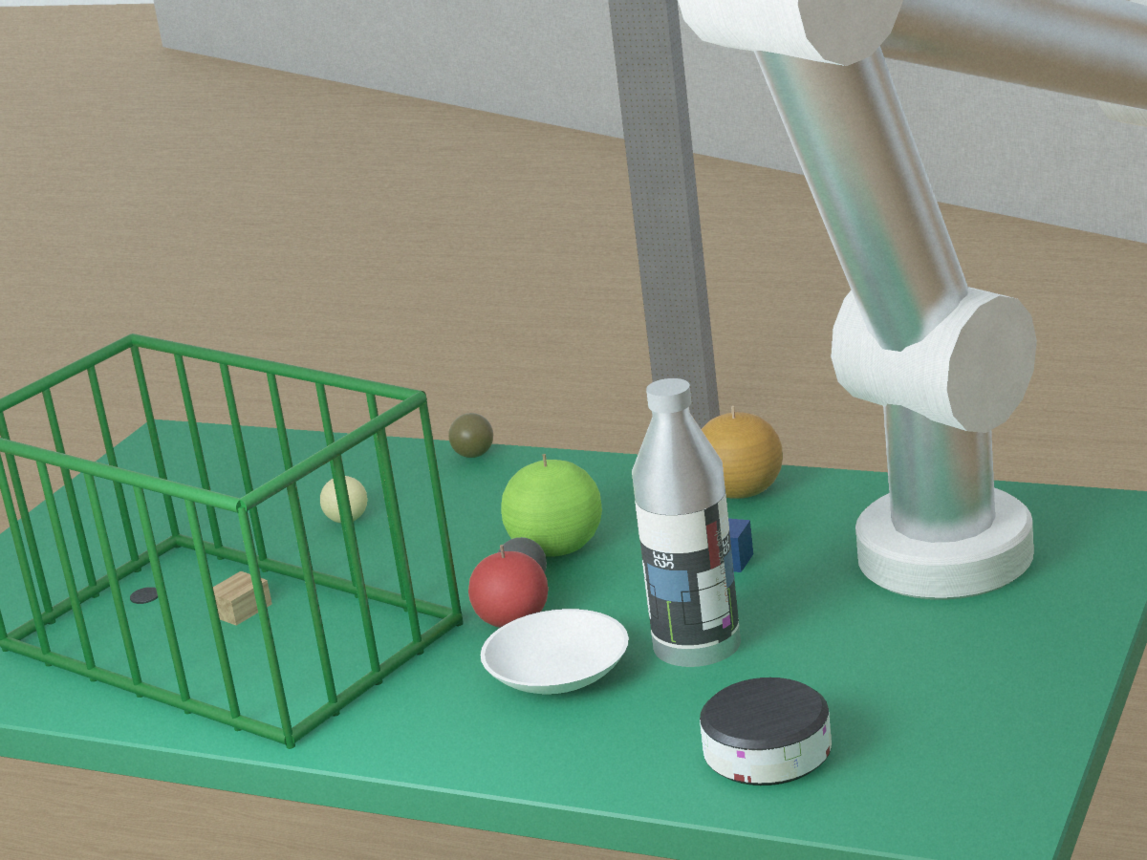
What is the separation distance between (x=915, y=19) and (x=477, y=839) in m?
1.45

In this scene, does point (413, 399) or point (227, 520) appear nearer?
point (413, 399)

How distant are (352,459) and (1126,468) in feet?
5.54

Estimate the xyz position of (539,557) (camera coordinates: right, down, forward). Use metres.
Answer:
(-0.026, 0.099, 1.689)

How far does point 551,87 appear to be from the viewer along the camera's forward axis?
207.64 inches

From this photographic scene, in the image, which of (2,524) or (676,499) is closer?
(676,499)

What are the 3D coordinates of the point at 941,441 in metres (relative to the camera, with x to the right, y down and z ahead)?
(0.267, 0.009, 1.583)

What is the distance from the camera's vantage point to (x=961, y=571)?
1595 millimetres

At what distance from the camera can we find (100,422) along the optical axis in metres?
1.76

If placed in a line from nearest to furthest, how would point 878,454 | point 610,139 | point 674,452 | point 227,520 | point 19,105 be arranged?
point 674,452
point 227,520
point 878,454
point 610,139
point 19,105

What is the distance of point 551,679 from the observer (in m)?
1.57

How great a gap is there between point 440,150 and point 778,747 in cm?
396.3

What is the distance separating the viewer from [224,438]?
2.04 metres

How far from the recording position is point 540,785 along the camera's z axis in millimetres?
1452

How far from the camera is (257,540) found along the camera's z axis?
1.77m

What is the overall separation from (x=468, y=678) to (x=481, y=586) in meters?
0.07

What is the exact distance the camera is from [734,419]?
177.9 cm
